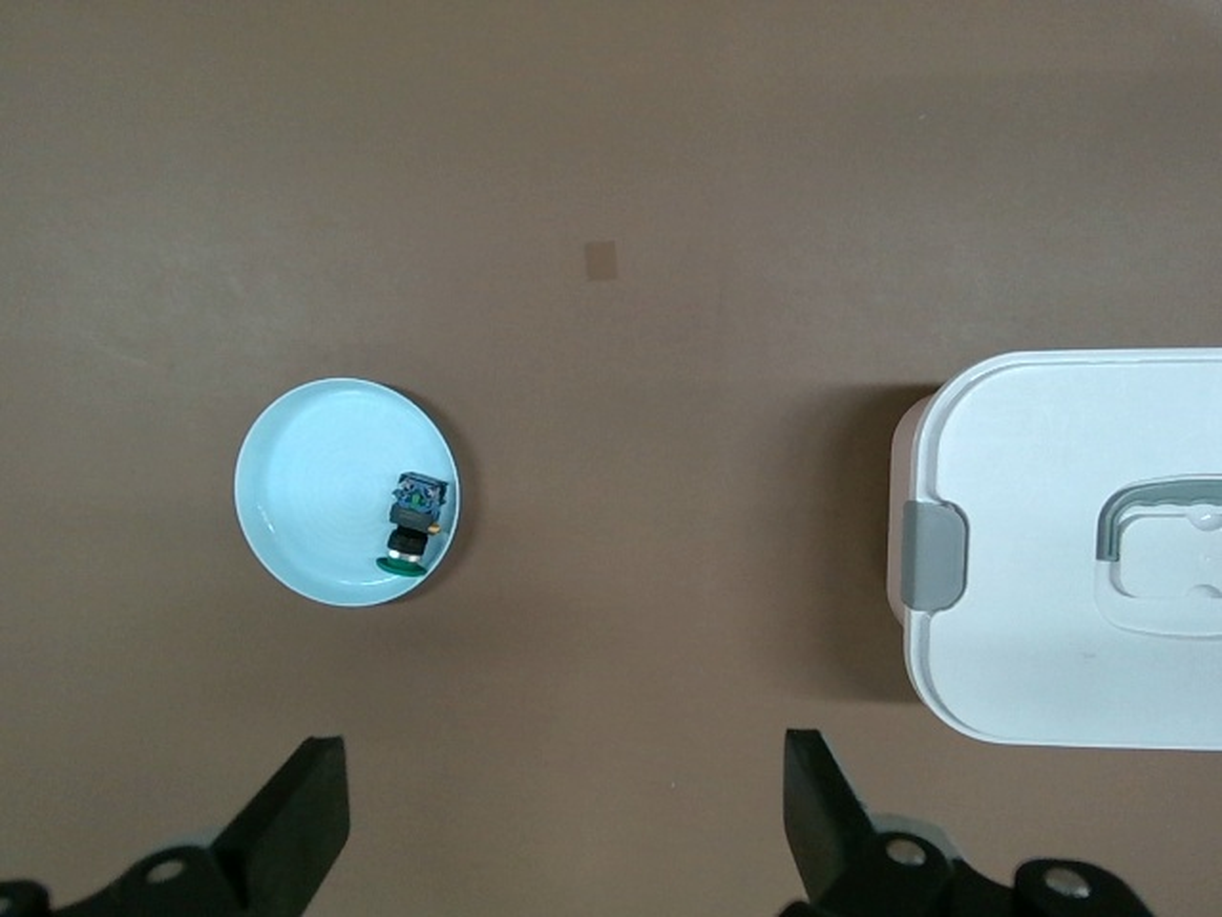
Planning a pinch grasp on the plate: how wide is it (centimetres)? Answer in JSON.
=> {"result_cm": 18.5}
Looking at this photo, what's the depth of the plate (centimetres)? Answer in JSON.
=> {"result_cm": 61.0}
